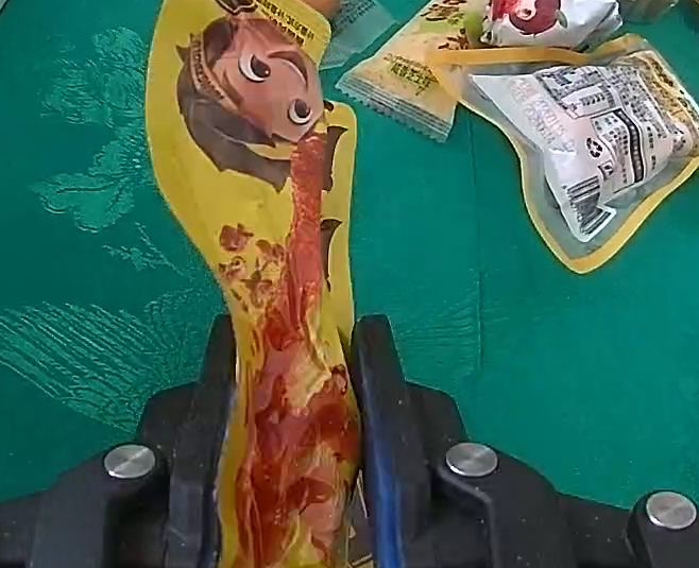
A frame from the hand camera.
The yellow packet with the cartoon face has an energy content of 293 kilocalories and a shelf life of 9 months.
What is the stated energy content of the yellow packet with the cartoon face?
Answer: The stated energy content is 293 kilocalories.
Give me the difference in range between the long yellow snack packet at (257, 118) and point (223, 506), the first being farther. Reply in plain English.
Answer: 0.02 m behind.
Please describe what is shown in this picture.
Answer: A black gripper is positioned around a yellow packet bearing a cartoon face, with several other packaged items lying on a green patterned surface behind it.
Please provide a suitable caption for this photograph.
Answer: A robotic gripper grasps a colourful yellow packet above a green patterned cloth.
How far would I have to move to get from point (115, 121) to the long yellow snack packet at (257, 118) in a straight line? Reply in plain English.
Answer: Just about 0.11 m.
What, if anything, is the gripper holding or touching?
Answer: The gripper is holding a long yellow packet printed with a cartoon face and reddish food imagery.
